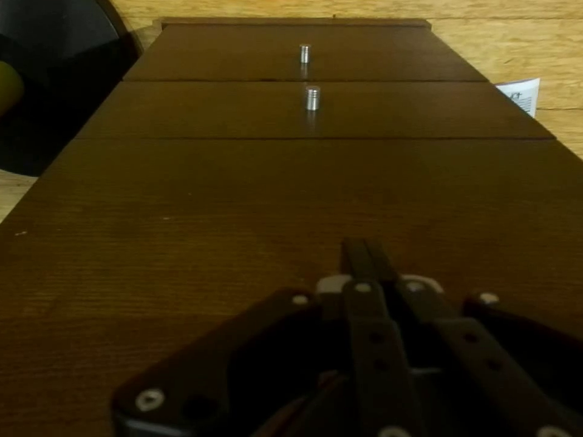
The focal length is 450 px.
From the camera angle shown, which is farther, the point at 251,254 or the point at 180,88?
the point at 180,88

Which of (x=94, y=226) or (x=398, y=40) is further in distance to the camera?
(x=398, y=40)

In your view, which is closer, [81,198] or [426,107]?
[81,198]

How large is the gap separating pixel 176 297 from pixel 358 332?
0.364 ft

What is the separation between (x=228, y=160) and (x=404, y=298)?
194mm

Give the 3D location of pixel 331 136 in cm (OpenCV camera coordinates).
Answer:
(2.9, -5.9, 32.4)

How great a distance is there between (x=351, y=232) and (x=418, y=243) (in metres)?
0.033

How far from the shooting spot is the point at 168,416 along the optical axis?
8.2 cm

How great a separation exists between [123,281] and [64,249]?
42 millimetres

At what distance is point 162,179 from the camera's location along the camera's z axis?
0.885 feet

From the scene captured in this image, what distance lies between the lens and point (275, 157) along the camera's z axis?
296 millimetres

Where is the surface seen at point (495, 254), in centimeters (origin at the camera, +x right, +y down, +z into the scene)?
(9.9, 1.8, 21.9)

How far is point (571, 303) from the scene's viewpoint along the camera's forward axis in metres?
0.193

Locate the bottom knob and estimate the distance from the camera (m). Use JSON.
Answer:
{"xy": [305, 55], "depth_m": 0.464}

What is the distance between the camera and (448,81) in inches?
16.77

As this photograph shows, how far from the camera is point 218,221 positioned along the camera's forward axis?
23.6 centimetres

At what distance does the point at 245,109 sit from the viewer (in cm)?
36.1

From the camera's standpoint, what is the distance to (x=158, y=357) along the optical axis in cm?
16.4
